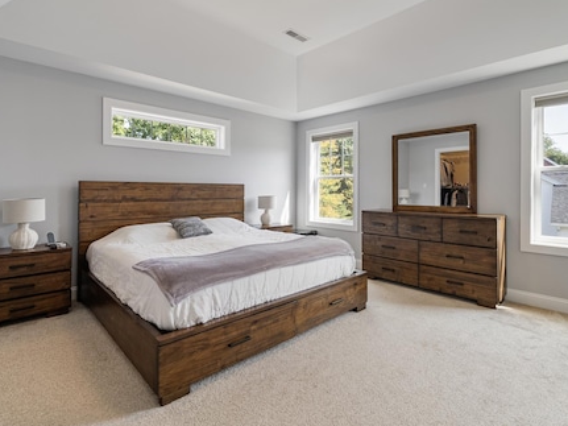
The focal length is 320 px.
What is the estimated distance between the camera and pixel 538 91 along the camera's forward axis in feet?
10.7

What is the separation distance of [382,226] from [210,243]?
2.25 meters

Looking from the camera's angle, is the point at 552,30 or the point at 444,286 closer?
the point at 552,30

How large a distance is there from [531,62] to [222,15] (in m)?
3.29

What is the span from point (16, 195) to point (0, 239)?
437 millimetres

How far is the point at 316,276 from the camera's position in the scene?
2883 millimetres

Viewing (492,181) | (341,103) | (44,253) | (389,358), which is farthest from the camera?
(341,103)

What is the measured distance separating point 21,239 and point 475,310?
4.39m

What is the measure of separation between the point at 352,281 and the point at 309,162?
2.93 metres

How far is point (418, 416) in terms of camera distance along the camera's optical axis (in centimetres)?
182

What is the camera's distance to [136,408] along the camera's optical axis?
1.90 m

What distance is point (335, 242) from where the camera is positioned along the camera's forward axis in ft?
10.7

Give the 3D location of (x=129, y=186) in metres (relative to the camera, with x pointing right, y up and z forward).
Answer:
(-1.82, 0.33, 3.84)

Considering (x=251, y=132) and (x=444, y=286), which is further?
(x=251, y=132)

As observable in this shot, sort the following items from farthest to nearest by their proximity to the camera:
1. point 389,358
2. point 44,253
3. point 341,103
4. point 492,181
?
point 341,103 > point 492,181 > point 44,253 > point 389,358

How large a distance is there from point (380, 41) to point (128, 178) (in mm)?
3486

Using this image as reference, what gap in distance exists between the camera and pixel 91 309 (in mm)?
3249

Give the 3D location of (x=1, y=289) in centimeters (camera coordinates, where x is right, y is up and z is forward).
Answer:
(-239, -63, 284)

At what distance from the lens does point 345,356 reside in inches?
95.9

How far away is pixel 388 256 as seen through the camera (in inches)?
166

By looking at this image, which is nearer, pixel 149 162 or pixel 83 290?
pixel 83 290

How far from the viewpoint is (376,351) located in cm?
251

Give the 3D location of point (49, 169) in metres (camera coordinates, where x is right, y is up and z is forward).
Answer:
(-2.47, 0.47, 3.42)
